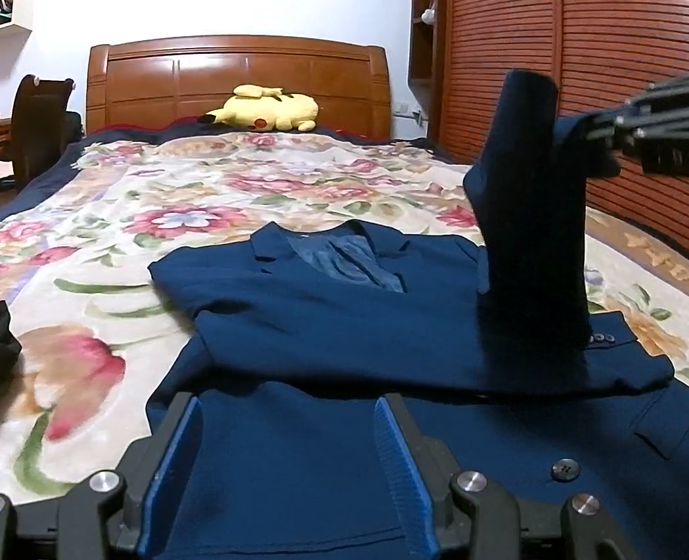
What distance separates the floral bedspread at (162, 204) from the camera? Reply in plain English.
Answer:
The range from the camera to the floral bedspread at (162, 204) is 71.4 cm.
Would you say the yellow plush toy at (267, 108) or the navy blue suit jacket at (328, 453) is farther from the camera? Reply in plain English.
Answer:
Comparing the yellow plush toy at (267, 108) with the navy blue suit jacket at (328, 453), the object at greater depth is the yellow plush toy.
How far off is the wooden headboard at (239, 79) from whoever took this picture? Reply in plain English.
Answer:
From the lens, the wooden headboard at (239, 79) is about 163.1 cm away.
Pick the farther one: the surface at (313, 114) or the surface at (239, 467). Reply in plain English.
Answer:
Of the surface at (313, 114) and the surface at (239, 467), the camera is farther from the surface at (313, 114).
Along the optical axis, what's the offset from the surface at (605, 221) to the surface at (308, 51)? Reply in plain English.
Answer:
The front-to-back separation from the surface at (605, 221) back to the surface at (308, 51) is 98.1 cm.
